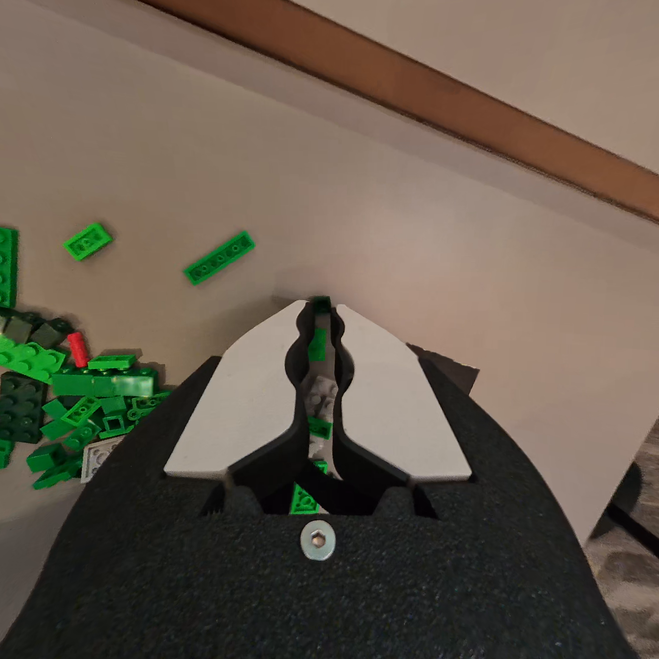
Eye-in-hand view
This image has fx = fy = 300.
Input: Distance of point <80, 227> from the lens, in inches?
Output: About 4.8 in.
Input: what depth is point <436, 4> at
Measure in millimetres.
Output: About 98 mm.
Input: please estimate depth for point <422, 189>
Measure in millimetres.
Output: About 143 mm.
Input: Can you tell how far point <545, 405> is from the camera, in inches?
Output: About 7.4 in.
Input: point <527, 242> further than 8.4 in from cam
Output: No.
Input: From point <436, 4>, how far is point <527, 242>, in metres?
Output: About 0.108 m.
